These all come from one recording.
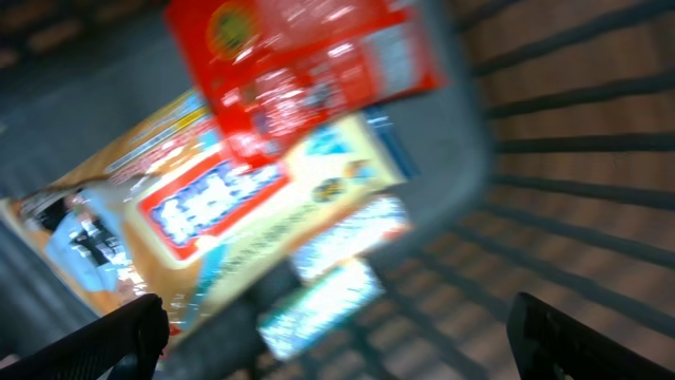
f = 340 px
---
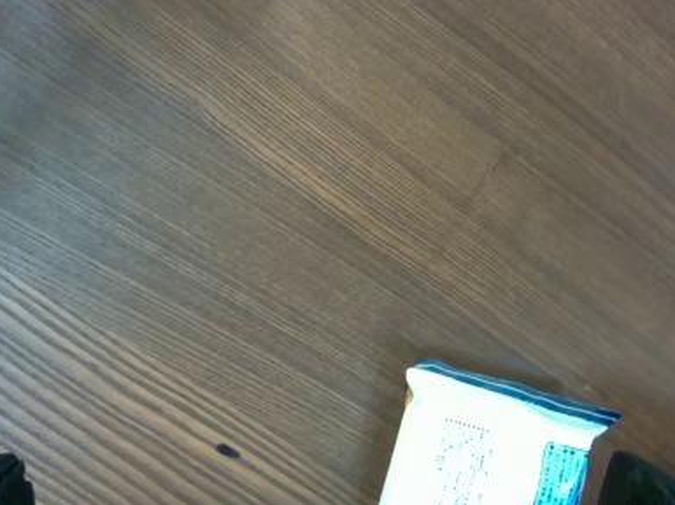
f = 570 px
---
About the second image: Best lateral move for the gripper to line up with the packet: right.
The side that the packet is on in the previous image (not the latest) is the left.
